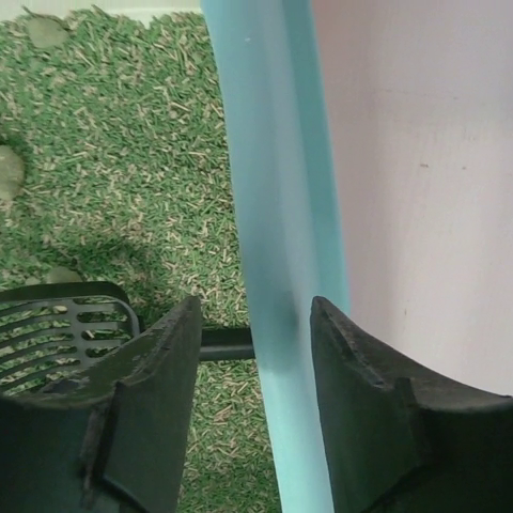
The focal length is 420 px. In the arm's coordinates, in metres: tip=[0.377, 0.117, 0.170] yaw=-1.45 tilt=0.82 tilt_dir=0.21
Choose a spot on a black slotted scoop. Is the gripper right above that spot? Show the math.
Black slotted scoop: at (27, 337)
Going straight down, the gripper lands at: (254, 302)
Offset right in the picture ≈ -0.165 m
Offset up in the picture ≈ -0.048 m
Picture right, in the arm's axes = (cos(yaw), sin(yaw)) = (cos(-1.45), sin(-1.45)) = (0.121, -0.993)
Picture up, in the arm's axes = (-sin(yaw), cos(yaw)) = (0.993, 0.121)
Move = offset right · picture right + offset up · picture up = -0.165 · (0.121, -0.993) + (-0.048) · (0.993, 0.121) = (-0.068, 0.158) m
New position = tip + move = (0.377, 0.117) + (-0.068, 0.158) = (0.309, 0.275) m
Distance to move = √((-0.068)² + 0.158²) = 0.172 m
Lined up (within 0.02 m)? 0.172 ≥ 0.02, so no
